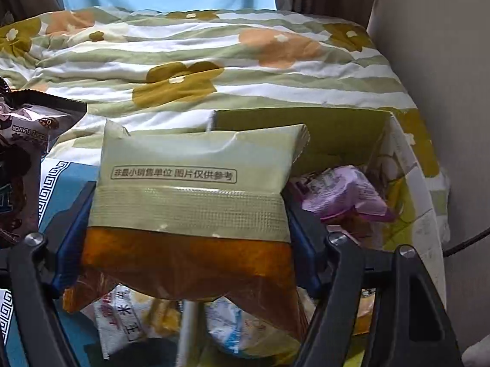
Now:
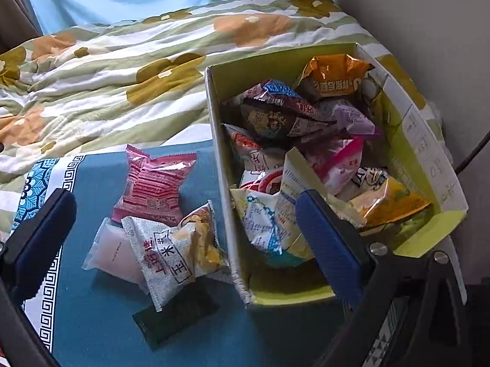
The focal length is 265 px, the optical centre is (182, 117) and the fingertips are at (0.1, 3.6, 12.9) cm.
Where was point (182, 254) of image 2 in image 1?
[139, 317]
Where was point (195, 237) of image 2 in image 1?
[156, 303]
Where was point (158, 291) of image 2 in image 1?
[108, 341]
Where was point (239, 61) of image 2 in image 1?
[253, 110]
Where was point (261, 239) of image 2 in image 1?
[221, 332]
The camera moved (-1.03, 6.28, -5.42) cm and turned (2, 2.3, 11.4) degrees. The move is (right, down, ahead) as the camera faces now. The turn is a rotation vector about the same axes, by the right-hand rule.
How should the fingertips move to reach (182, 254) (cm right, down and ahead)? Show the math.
In image 1: (139, 317)
Lens distortion: too large to triangulate
Depth by eye ≈ 24.5 cm
Right of the camera ≈ 0.0 cm
Down from the camera ≈ 14.1 cm
From the fingertips = (right, down, depth) − fingertips = (0.0, 14.1, 24.5) − (0.1, 3.6, 12.9) = (-0.1, 10.5, 11.6) cm
Would closing now pinch that exact spot? no
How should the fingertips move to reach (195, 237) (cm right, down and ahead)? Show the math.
In image 1: (156, 303)
Lens distortion: too large to triangulate
Depth by eye ≈ 25.7 cm
Right of the camera ≈ 1.3 cm
Down from the camera ≈ 12.6 cm
From the fingertips = (right, down, depth) − fingertips = (1.3, 12.6, 25.7) − (0.1, 3.6, 12.9) = (1.2, 9.0, 12.8) cm
Would closing now pinch that exact spot? no
